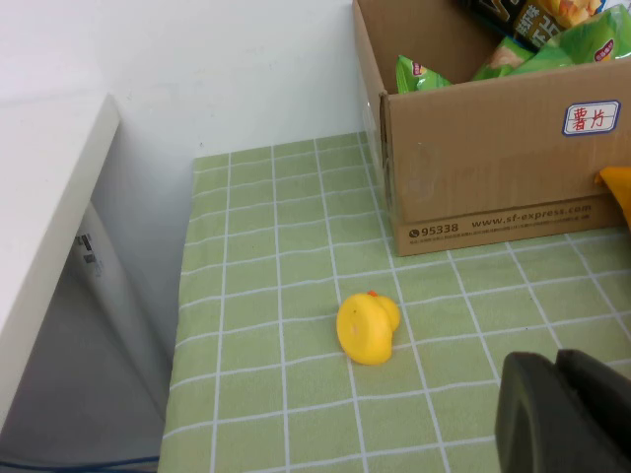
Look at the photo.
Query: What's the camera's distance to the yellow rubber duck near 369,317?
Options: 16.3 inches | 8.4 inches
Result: 16.3 inches
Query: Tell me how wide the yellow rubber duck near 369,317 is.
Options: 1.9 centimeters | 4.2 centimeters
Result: 4.2 centimeters
